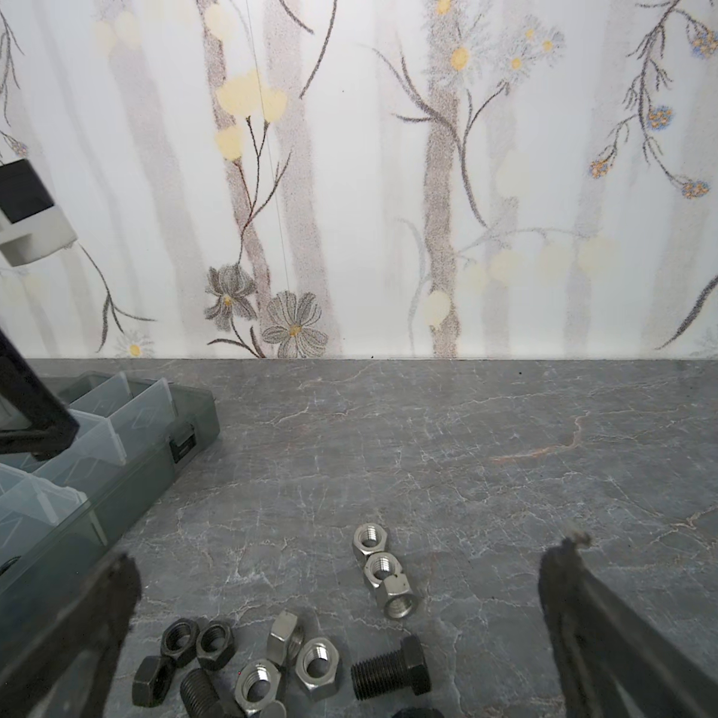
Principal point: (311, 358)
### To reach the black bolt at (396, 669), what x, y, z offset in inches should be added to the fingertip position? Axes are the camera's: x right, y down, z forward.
[1.4, 4.4, 4.9]

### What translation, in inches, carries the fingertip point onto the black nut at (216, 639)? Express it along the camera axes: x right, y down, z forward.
[-2.8, 4.8, 6.4]

